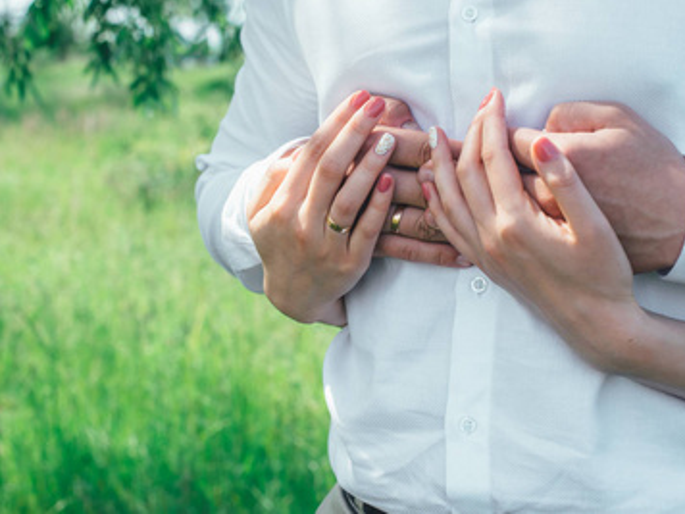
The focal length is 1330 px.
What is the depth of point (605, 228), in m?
0.61
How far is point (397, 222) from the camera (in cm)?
70.3
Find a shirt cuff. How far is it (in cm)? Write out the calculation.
Location: (241, 224)
Endpoints: (237, 278), (279, 147)
Apparent span = √((279 − 237)² + (278 − 147)²) = 138 px
Physical span ≈ 8.3 cm
Depth = focal length × physical span ÷ apparent span = 1330 × 8.3 ÷ 138 = 80.0 cm
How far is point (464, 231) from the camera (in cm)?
65.9
